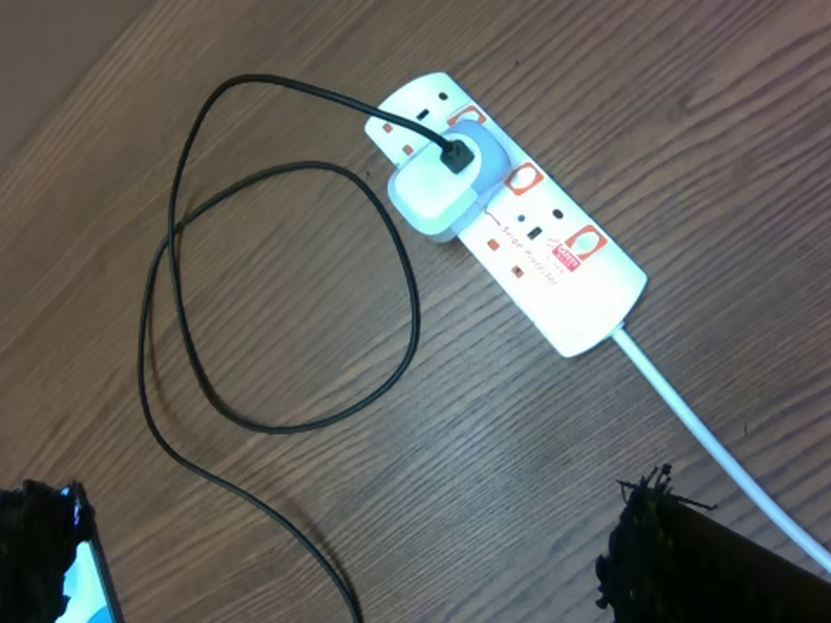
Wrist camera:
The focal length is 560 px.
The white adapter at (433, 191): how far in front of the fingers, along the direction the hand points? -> ~259 mm
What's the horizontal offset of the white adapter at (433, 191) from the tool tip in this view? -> right by 48 mm
